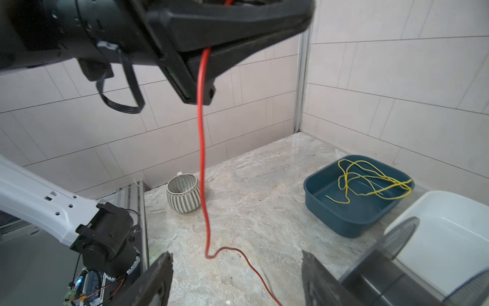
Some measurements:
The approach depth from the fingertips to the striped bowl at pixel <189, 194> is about 30.9 centimeters.
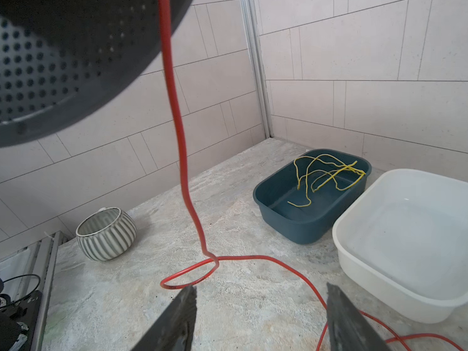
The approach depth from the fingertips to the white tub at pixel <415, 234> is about 21.6 centimeters.
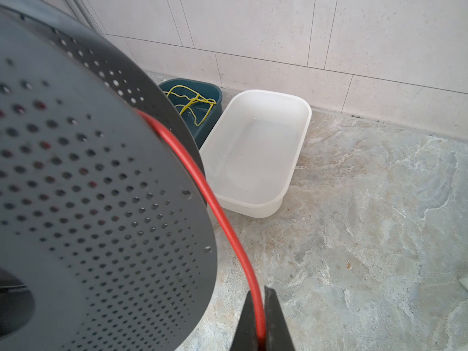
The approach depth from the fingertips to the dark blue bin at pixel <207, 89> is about 41.7 centimeters.
